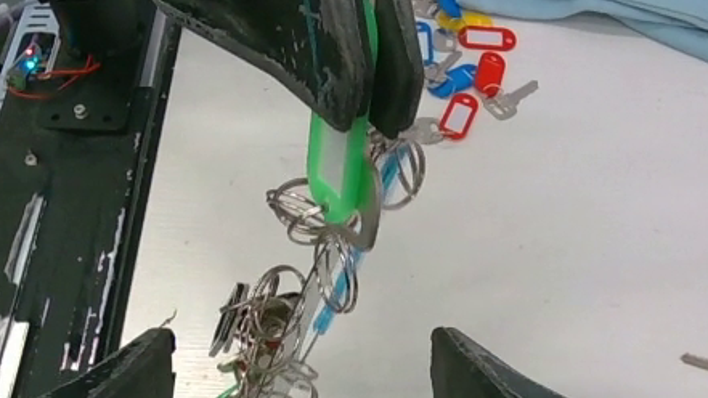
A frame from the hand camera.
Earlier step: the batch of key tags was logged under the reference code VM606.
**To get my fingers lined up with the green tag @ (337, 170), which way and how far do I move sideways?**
0.7 centimetres to the right.

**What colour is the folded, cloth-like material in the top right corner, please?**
It is light blue.

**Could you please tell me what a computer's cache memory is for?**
Cache memory keeps frequently used data close to the processor so it can be reached more quickly.

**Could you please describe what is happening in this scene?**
A dark gripper is holding a plastic key tag, with a tangle of metal rings hanging below it over a white surface. More keys and colourful tags lie in a pile near the top, and some dark equipment with small lights and wires is on the left.

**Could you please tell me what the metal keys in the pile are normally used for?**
Keys are normally used to lock and unlock things such as doors or padlocks.

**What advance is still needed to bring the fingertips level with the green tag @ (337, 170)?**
1.8 centimetres.

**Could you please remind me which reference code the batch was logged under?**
The batch was logged under the reference code VM606.

